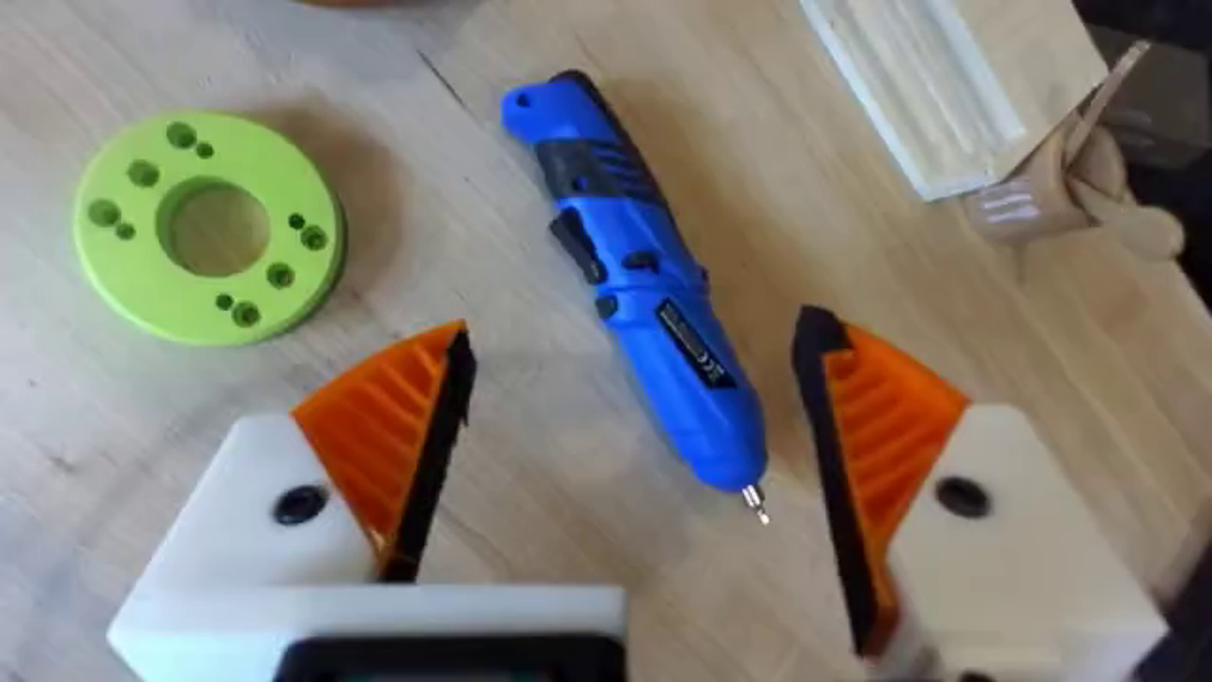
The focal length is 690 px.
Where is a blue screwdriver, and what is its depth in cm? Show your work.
Pixel: (637, 300)
Edge pixels: (536, 84), (756, 484)
Size in the image = √((756 - 536)² + (484 - 84)²) = 457 px
Real size ≈ 20.3 cm
Distance = focal length · real size / size in the image = 690 · 20.3 / 457 = 30.6 cm
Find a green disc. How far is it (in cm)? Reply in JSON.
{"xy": [211, 226], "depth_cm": 27.2}
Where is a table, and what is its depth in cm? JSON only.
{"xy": [436, 171], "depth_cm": 30.9}
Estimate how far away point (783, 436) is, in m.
0.368
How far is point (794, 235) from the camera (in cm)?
37.6
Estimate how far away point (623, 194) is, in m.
0.300
